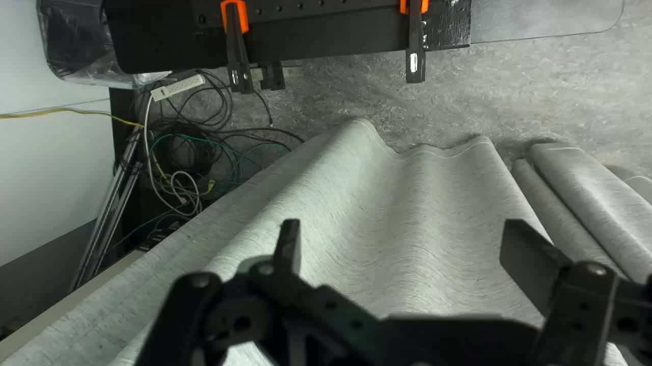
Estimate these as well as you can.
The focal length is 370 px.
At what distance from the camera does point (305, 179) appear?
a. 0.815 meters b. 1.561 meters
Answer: a. 0.815 meters
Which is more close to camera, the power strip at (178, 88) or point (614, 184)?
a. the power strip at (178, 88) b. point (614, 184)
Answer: b. point (614, 184)
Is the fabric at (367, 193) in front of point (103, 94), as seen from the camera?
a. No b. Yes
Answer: b. Yes
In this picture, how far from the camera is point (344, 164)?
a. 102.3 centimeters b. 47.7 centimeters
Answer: a. 102.3 centimeters
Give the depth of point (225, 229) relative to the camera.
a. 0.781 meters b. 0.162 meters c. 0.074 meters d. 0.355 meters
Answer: a. 0.781 meters
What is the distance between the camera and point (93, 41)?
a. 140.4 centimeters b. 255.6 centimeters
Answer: a. 140.4 centimeters
